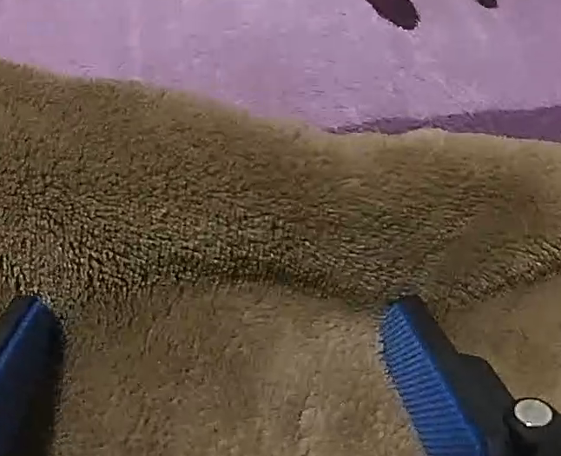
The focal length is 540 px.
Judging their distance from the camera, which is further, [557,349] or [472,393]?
[557,349]

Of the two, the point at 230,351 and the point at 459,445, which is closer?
the point at 459,445

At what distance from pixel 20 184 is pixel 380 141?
8.0cm

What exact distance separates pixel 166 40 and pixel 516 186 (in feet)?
0.370

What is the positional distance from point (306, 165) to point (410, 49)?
3.08 inches

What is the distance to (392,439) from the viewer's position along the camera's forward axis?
9.4cm

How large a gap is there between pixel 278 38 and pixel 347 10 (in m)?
0.030

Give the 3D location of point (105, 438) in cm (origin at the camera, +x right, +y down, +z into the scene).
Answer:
(-3.1, 3.9, 8.9)

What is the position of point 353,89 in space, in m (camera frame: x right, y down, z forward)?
(0.022, -0.039, 0.150)

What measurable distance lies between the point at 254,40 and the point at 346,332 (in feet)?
0.324

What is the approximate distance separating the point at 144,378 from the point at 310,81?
0.096 meters

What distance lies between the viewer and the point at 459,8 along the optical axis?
0.591ft

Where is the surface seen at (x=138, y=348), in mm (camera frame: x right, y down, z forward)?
(-27, 24, 99)

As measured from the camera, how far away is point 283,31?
0.164 m

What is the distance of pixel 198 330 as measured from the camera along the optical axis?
10.2 cm

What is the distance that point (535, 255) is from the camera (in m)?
0.114

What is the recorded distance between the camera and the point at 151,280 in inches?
4.15

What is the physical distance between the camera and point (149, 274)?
105 mm

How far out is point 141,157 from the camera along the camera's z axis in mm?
108

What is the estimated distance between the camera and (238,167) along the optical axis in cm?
10.9

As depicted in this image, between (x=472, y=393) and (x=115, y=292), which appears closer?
(x=472, y=393)
